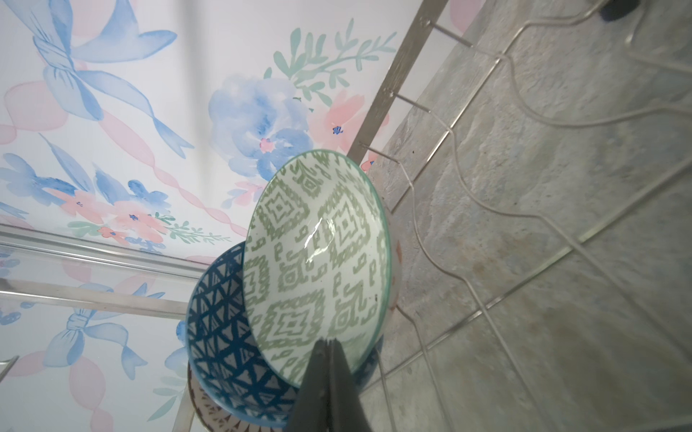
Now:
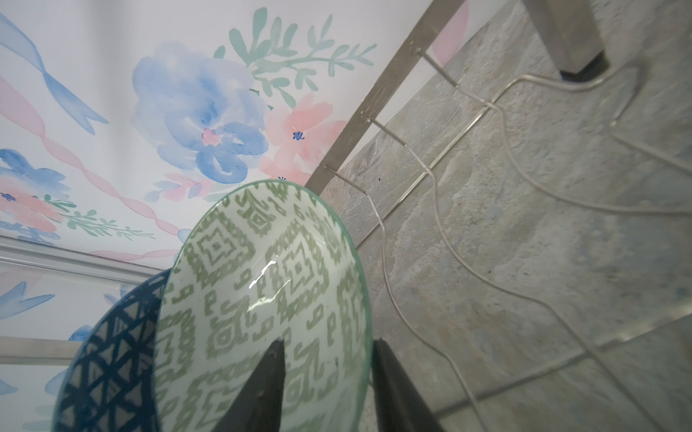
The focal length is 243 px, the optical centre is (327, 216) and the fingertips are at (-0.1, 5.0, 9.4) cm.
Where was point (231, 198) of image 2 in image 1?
[287, 167]
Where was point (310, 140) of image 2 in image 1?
[348, 132]
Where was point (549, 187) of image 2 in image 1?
[564, 115]
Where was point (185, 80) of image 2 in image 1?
[244, 101]
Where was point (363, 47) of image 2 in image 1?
[384, 37]
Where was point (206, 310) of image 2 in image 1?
[275, 257]
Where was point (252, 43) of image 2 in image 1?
[292, 59]
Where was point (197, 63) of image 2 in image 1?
[252, 86]
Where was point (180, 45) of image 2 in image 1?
[239, 74]
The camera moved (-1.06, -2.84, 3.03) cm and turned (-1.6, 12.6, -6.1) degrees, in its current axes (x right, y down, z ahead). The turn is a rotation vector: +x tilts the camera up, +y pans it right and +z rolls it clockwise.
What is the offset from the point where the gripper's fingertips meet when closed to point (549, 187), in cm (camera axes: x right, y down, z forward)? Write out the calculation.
Match in image 1: (564, 115)
Lens distortion: small
With the camera's turn undone = (564, 115) rotated by (1.6, -12.6, 6.1) degrees = (486, 144)
Parallax in x = 486 - 549 = -63 px
Pixels from centre = 486 - 327 = 159 px
Depth = (focal length * move right - pixels from centre * move ahead) / parallax = (243 * (-1.06) - 159 * 3.03) / (-63) = (-257.58 - 481.77) / (-63) = -739.35 / (-63) = 11.7 cm
Right of the camera = (x - centre x) * depth / focal length = (549 - 327) * 11.7 / 243 = 10.7 cm
Down from the camera = (y - centre y) * depth / focal length = (187 - 216) * 11.7 / 243 = -1.4 cm
From the fingertips = (right, down, depth) - fingertips = (10.7, -1.4, 11.7) - (-0.1, 5.0, 9.4) = (10.8, -6.4, 2.3) cm
Between the fingers? no
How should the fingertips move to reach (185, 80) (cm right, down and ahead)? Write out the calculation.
Match in image 1: (244, 101)
Lens distortion: small, but non-square pixels can throw off triangulation
Depth ~ 22.8 cm
Right of the camera ~ -13.3 cm
Down from the camera ~ -12.0 cm
From the fingertips = (right, down, depth) - fingertips = (-13.3, -12.0, 22.8) - (-0.1, 5.0, 9.4) = (-13.2, -17.0, 13.4) cm
Between the fingers? no
